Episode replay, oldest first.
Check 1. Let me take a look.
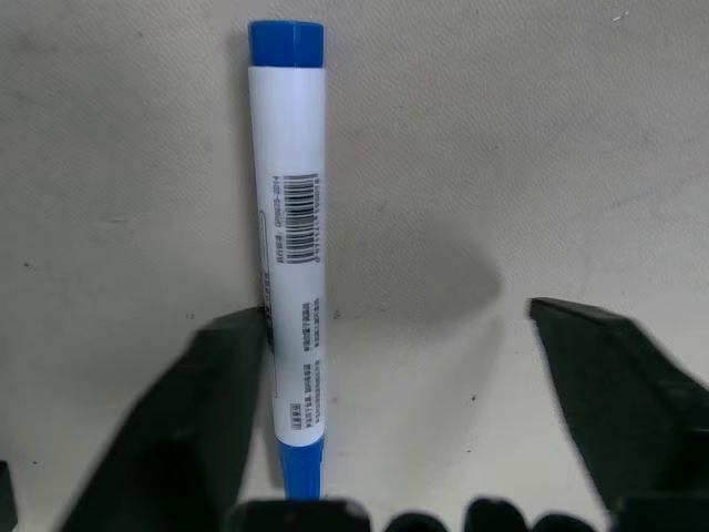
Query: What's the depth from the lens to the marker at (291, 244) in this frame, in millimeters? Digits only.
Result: 96
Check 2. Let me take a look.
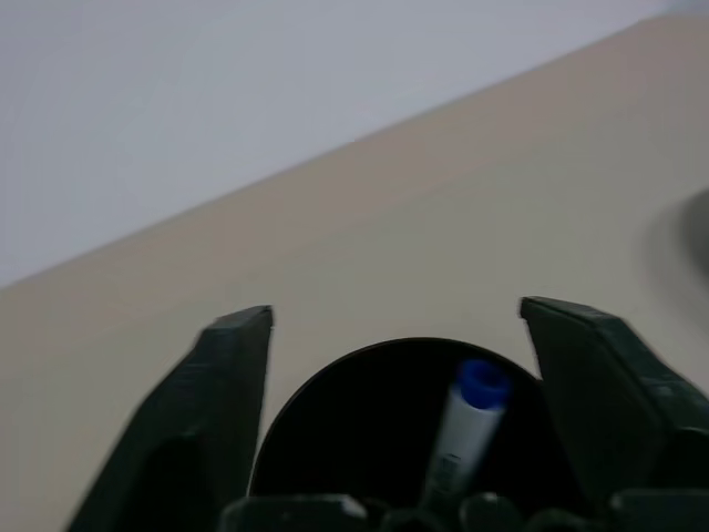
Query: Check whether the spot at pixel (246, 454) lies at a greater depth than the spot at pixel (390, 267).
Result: no
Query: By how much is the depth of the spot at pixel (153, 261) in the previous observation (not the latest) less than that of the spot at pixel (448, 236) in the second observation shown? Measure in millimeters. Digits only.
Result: 265
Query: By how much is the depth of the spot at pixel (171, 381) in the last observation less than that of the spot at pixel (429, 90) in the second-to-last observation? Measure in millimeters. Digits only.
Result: 29
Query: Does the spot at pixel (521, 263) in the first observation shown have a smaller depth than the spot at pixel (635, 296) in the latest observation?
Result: yes
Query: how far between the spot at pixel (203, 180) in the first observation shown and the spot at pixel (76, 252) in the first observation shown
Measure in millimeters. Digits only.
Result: 34
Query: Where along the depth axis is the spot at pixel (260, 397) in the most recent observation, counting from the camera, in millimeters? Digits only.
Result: 91
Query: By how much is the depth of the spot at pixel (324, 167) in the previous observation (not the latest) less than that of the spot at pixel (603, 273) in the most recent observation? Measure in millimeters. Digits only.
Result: 204
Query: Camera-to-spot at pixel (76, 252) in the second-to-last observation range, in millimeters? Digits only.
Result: 99
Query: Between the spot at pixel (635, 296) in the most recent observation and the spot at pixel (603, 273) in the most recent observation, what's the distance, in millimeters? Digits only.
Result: 27
